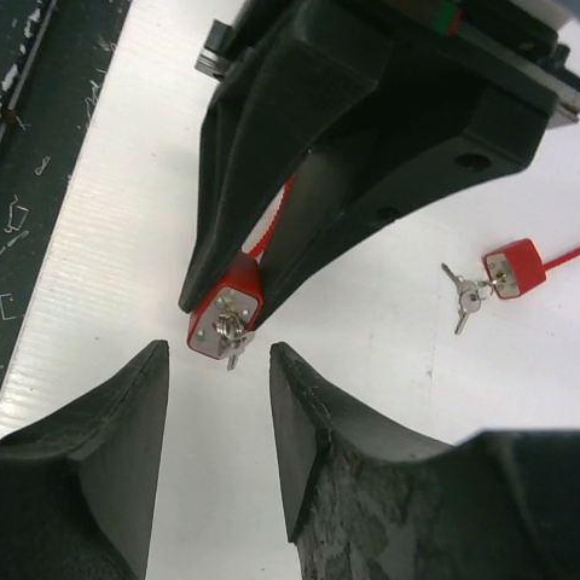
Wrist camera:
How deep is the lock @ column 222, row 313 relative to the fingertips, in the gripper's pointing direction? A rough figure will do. 0.02 m
